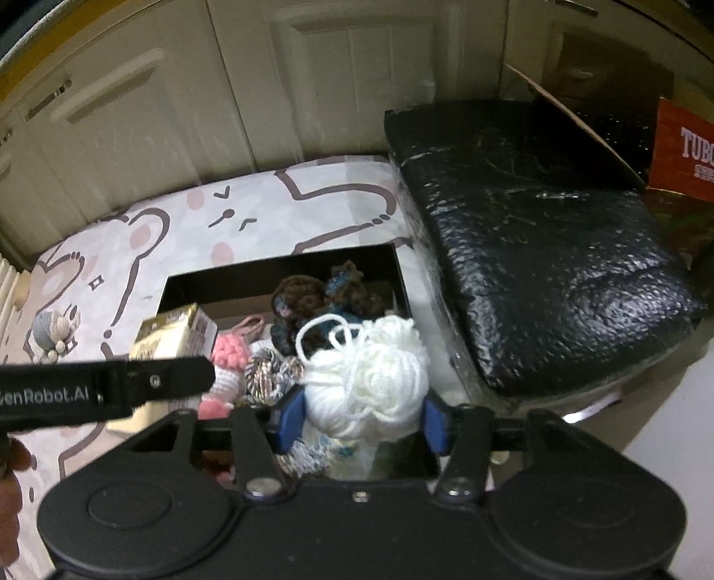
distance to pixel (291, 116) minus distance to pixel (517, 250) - 14.7 centimeters
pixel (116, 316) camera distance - 32.2 centimeters
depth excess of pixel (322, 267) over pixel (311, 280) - 4.0 centimeters
